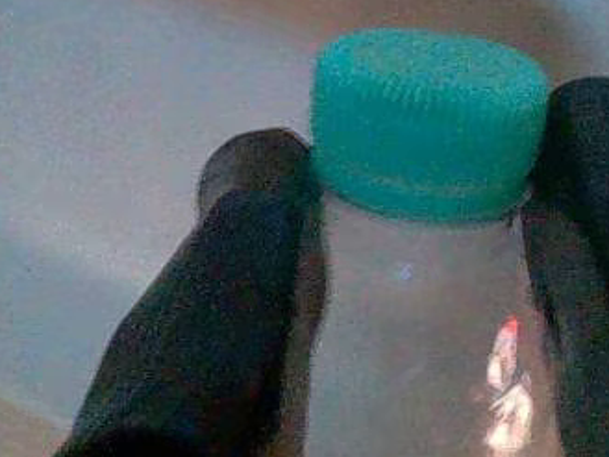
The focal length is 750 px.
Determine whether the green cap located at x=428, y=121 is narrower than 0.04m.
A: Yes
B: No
A

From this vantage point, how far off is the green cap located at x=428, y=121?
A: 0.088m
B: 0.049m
A

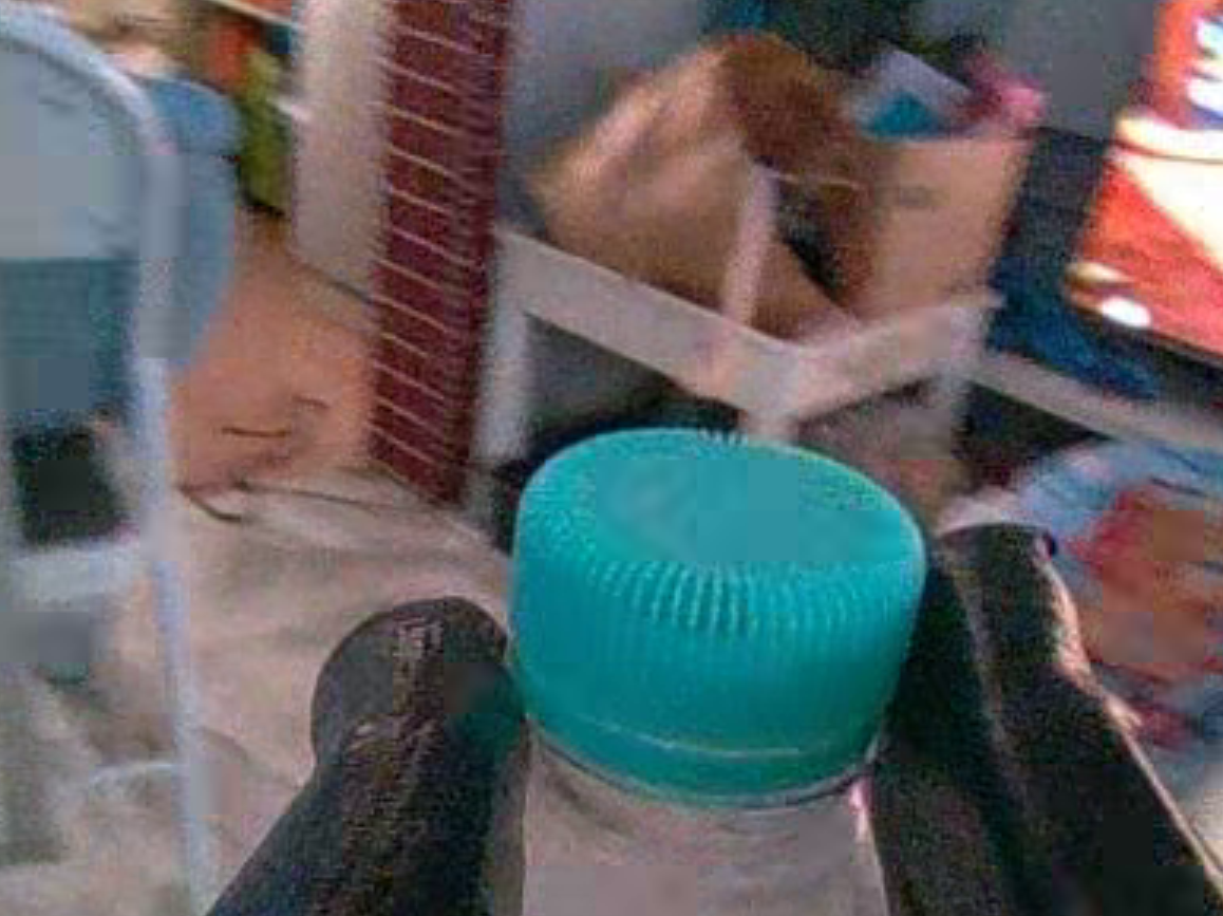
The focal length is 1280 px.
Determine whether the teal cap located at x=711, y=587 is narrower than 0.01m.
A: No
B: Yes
A

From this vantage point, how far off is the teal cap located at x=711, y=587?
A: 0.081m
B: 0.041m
A

